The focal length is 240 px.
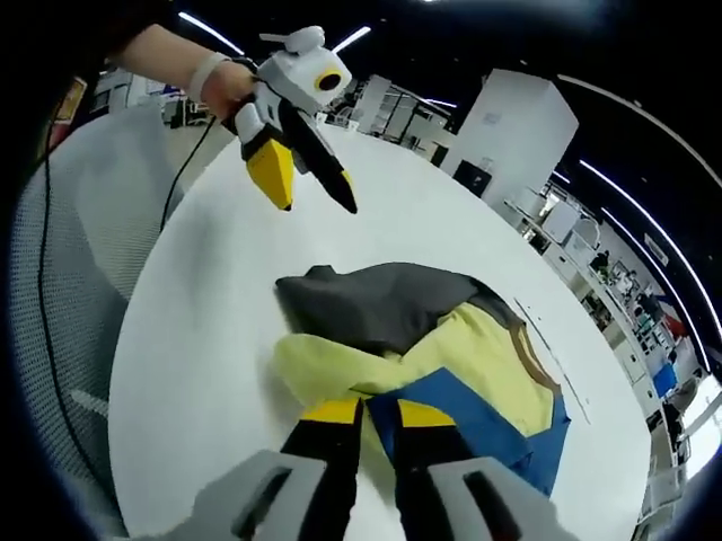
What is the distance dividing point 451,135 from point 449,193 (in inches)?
102.93

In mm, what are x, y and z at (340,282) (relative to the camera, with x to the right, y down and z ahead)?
(-32, -4, 219)

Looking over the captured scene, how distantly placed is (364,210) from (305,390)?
35.2 centimetres

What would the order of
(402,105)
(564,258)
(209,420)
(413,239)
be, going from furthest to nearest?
(402,105), (564,258), (413,239), (209,420)

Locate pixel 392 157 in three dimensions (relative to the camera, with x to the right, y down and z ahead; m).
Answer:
(0.082, -0.613, 1.008)

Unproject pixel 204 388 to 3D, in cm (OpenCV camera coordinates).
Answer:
(-11.5, 6.9, 12.0)

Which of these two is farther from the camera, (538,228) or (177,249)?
(538,228)

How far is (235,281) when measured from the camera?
19.5cm

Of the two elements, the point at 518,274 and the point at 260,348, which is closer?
the point at 260,348

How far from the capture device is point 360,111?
446.9cm

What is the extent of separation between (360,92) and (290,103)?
6.038 meters

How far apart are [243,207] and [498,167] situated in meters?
2.737

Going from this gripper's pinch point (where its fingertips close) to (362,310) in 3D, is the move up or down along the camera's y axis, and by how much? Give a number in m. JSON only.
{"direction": "up", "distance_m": 0.037}

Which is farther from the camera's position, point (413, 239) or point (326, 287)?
point (413, 239)

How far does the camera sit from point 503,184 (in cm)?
226.2

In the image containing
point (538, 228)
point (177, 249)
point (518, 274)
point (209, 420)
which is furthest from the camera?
point (538, 228)

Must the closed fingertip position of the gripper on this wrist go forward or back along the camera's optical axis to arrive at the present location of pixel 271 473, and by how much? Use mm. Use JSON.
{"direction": "back", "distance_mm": 81}

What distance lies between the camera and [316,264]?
25.8 cm

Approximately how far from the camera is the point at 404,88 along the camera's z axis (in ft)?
13.883

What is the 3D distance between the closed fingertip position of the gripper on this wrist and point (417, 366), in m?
0.045

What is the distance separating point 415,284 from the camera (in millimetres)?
257

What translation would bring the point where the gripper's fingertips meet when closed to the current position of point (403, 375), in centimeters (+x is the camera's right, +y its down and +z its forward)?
(0.7, 0.1, 1.4)

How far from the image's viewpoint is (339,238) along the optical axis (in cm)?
31.3

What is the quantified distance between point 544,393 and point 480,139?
3.034 metres

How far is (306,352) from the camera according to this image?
0.132 meters

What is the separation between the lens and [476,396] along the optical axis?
5.92 inches

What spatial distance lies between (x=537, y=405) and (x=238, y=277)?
36.5 centimetres
